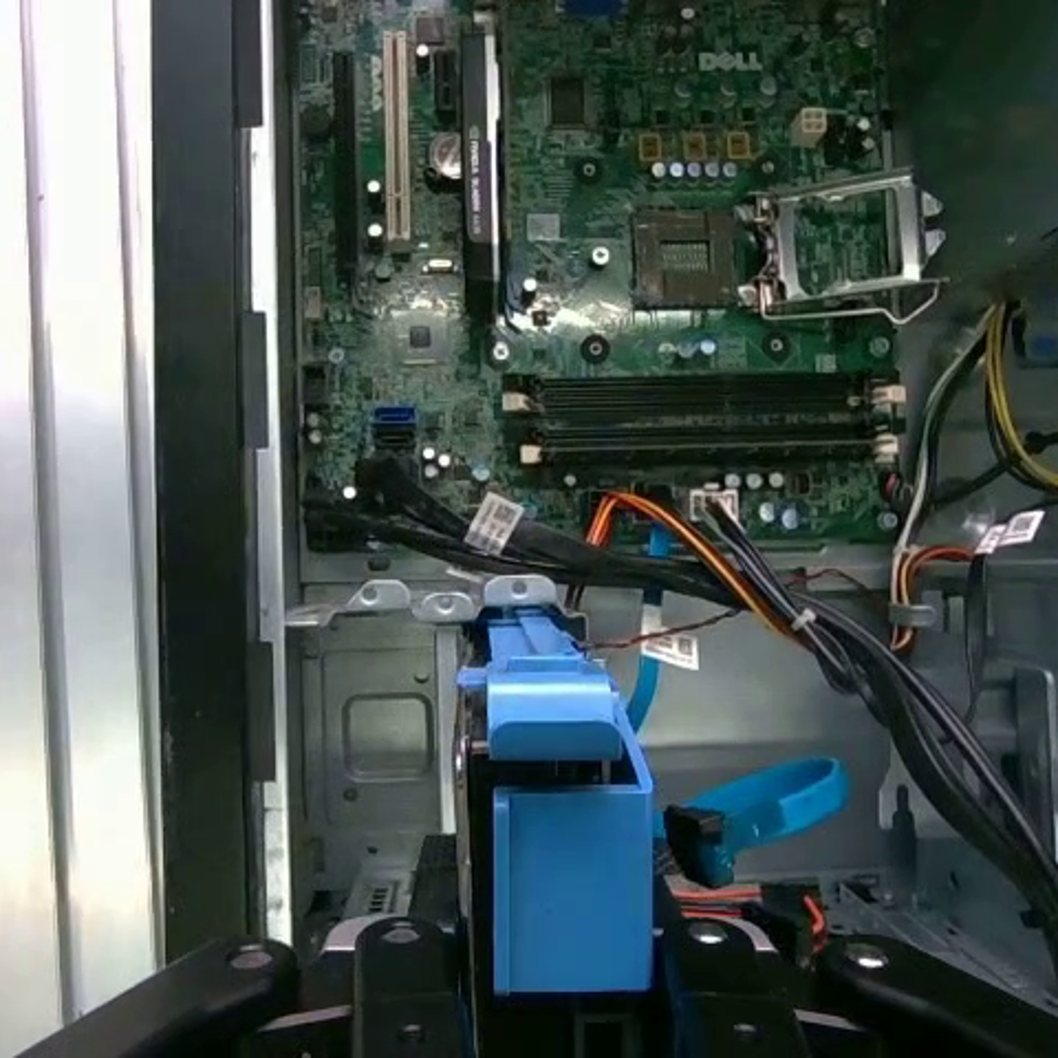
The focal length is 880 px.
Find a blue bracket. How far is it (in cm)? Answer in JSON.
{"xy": [571, 843], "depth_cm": 11.4}
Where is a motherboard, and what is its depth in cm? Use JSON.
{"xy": [538, 177], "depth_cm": 36.0}
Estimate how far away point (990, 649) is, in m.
0.300
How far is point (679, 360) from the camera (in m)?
0.359
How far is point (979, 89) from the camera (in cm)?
30.9
